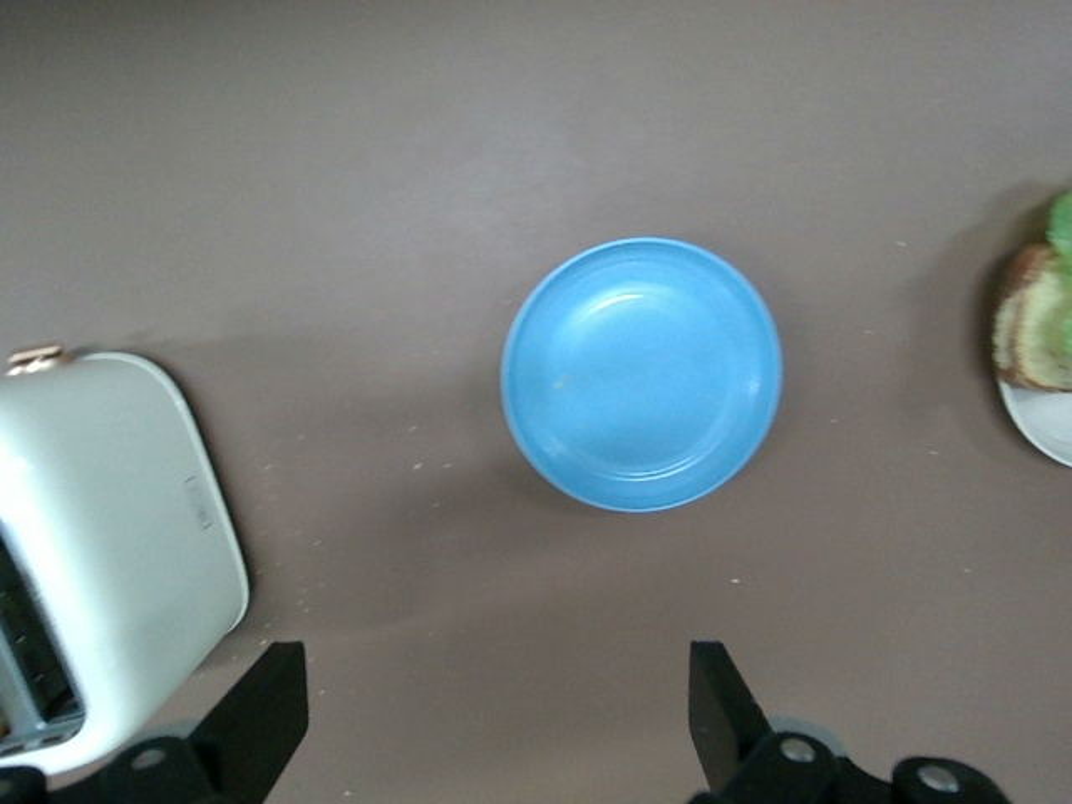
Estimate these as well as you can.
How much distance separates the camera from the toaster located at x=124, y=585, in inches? Approximately 14.4in.
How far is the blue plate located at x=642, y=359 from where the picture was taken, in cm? Somewhere near 47.5cm.
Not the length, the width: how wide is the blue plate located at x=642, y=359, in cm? Probably around 20.0cm.
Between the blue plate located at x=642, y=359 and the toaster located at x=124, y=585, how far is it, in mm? approx 356mm
